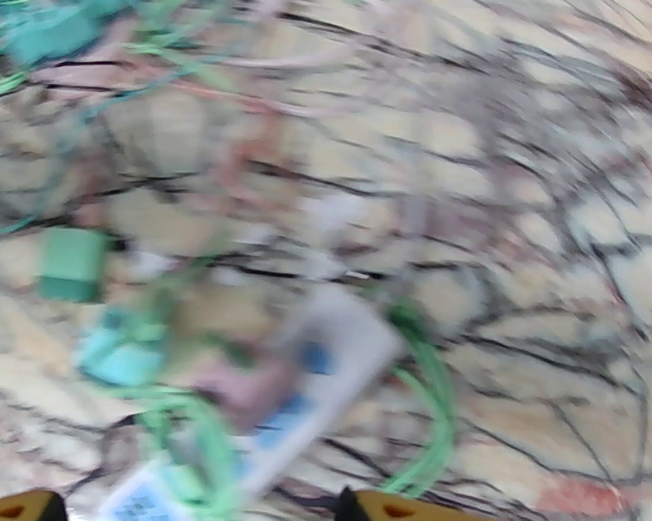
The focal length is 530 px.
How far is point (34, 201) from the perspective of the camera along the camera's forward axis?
345 mm

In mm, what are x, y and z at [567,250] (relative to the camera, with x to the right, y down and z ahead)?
(153, -3, 303)

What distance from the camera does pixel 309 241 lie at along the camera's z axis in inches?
12.55

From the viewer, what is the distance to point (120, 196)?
34.0cm

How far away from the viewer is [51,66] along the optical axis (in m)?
0.349

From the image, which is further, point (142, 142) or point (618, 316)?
point (142, 142)

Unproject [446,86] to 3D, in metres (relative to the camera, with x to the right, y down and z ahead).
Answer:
(0.088, -0.118, 0.350)

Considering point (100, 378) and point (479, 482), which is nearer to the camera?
point (479, 482)

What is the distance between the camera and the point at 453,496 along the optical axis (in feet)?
0.858

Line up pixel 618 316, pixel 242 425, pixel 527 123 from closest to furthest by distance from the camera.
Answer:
pixel 242 425 → pixel 618 316 → pixel 527 123

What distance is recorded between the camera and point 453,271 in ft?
1.001

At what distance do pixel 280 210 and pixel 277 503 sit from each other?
0.175m

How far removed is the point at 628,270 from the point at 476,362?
0.401ft

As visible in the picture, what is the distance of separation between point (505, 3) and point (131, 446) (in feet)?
1.381

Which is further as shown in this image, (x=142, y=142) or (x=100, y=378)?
(x=142, y=142)

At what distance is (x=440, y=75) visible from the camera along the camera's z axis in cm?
35.3

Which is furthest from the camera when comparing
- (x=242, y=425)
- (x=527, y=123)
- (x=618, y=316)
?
(x=527, y=123)

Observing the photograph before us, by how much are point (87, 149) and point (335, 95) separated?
0.185m

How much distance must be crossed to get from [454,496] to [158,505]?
0.157 meters

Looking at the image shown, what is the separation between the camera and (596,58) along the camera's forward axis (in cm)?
35.0

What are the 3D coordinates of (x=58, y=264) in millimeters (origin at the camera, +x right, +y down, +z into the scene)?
(-160, 4, 291)

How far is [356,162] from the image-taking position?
1.096ft

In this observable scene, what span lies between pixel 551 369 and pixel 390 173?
0.158 metres
